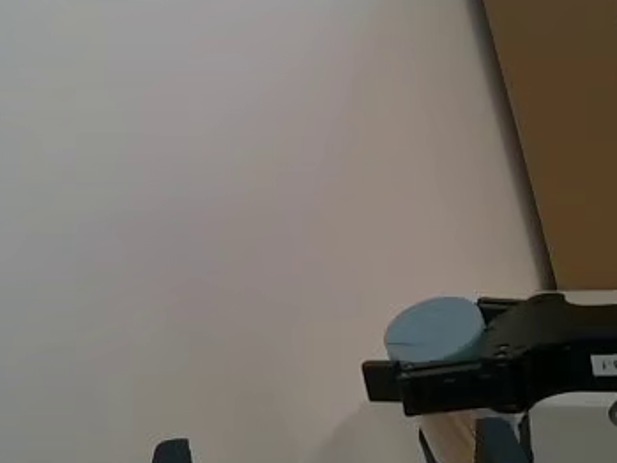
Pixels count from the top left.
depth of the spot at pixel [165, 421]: 19 in
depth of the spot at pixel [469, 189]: 32 in
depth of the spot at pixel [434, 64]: 31 in
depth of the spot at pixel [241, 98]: 22 in
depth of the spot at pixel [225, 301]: 21 in
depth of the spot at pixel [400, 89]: 29 in
